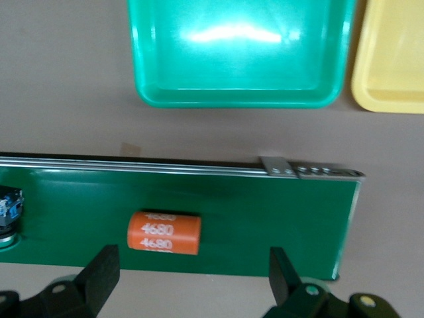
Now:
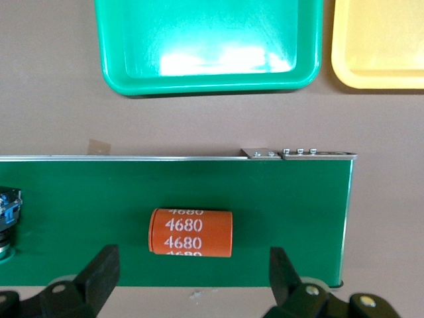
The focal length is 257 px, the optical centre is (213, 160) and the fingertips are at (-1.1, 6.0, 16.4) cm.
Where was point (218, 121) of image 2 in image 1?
[241, 131]
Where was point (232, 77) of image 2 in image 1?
[256, 94]
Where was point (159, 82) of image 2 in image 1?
[190, 97]
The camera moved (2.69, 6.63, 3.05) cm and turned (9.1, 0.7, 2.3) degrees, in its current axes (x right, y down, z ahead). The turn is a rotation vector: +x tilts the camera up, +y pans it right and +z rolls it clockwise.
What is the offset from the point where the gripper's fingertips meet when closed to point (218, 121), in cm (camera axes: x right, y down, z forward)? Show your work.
Same point in image 1: (241, 131)
Lens distortion: small
Without the rotation = (241, 131) rotated by (-9.1, -0.7, -2.3) degrees = (237, 171)
Parallax in y = 171 - 121 = 50 px
Pixels from centre = 171 - 160 = 11 px
Depth = (focal length * move down - pixels from centre * move ahead) / parallax = (257 * 6.63 - 11 * 3.05) / 50 = (1703.91 - 33.55) / 50 = 1670.36 / 50 = 33.4 cm
Right of the camera = (x - centre x) * depth / focal length = (218 - 213) * 33.4 / 257 = 0.6 cm
Down from the camera = (y - centre y) * depth / focal length = (121 - 160) * 33.4 / 257 = -5.1 cm
From the fingertips = (right, down, depth) - fingertips = (0.6, -5.1, 33.4) - (-1.1, 6.0, 16.4) = (1.7, -11.1, 17.0) cm
Would closing now pinch that exact spot? no
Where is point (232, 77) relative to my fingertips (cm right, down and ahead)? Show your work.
Same point in image 1: (256, 94)
Lens distortion: small
Without the rotation = (256, 94) rotated by (-9.1, -0.7, -2.3) degrees = (250, 135)
Parallax in y = 135 - 77 = 58 px
Pixels from centre = 135 - 160 = -25 px
Depth = (focal length * move down - pixels from centre * move ahead) / parallax = (257 * 6.63 - (-25) * 3.05) / 58 = (1703.91 - (-76.25)) / 58 = 1780.16 / 58 = 30.7 cm
Right of the camera = (x - centre x) * depth / focal length = (232 - 213) * 30.7 / 257 = 2.3 cm
Down from the camera = (y - centre y) * depth / focal length = (77 - 160) * 30.7 / 257 = -9.9 cm
From the fingertips = (right, down, depth) - fingertips = (2.3, -9.9, 30.7) - (-1.1, 6.0, 16.4) = (3.4, -15.9, 14.3) cm
Would closing now pinch that exact spot? no
